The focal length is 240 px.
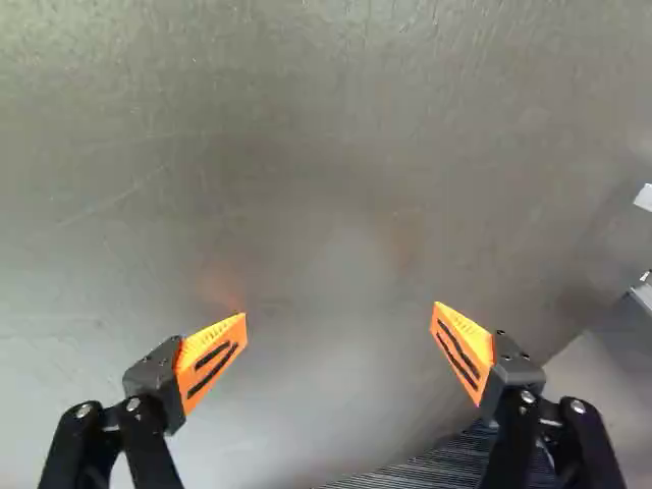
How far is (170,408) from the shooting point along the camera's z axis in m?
0.106

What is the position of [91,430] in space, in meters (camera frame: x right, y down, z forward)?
(-0.092, 0.066, 0.089)

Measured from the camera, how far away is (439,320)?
0.553ft

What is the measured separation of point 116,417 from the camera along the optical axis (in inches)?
3.85

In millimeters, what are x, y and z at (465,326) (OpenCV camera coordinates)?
(79, 42, 147)

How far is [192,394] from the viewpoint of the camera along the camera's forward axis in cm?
12.2

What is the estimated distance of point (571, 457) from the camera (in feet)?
0.297

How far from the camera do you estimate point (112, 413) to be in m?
0.099

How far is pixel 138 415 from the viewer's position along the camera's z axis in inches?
3.74

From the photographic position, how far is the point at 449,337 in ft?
0.503

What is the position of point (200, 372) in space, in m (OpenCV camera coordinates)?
(-0.071, 0.061, 0.128)

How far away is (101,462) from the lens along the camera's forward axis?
0.090 metres
